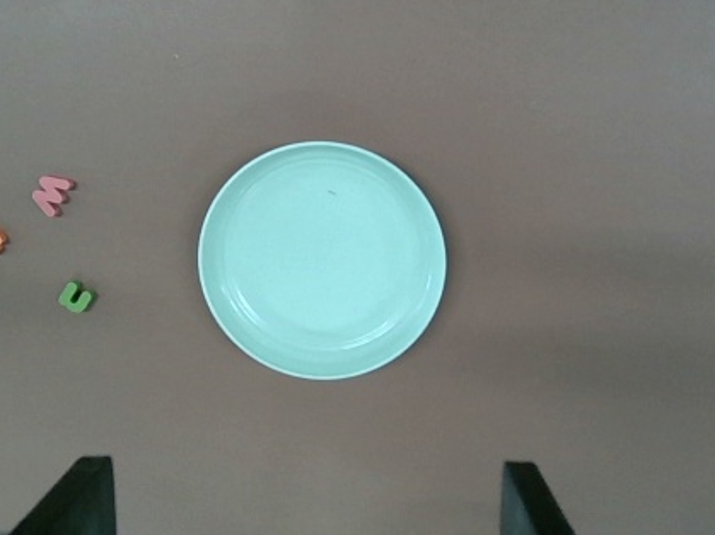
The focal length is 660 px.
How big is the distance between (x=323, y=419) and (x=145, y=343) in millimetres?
171

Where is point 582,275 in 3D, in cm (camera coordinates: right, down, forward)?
(18.6, 0.6, 54.6)

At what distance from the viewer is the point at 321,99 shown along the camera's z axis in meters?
0.517

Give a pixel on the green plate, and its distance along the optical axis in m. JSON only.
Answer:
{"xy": [321, 261], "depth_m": 0.550}

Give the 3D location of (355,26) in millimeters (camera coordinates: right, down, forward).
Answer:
(-1, -186, 500)

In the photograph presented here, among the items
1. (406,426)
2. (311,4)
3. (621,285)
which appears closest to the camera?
(311,4)

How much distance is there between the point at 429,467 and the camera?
1.978ft

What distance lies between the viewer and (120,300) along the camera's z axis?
22.57 inches

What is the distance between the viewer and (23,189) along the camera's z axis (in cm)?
54.9

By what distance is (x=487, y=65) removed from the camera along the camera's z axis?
50.3cm

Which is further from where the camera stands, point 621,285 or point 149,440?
point 149,440

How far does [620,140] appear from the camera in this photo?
514mm

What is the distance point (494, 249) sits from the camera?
544 millimetres

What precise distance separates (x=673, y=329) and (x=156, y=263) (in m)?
0.440

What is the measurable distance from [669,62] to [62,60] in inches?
18.73

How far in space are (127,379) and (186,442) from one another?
0.260 ft

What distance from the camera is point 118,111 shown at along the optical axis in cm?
52.7

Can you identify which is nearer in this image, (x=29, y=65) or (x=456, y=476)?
(x=29, y=65)
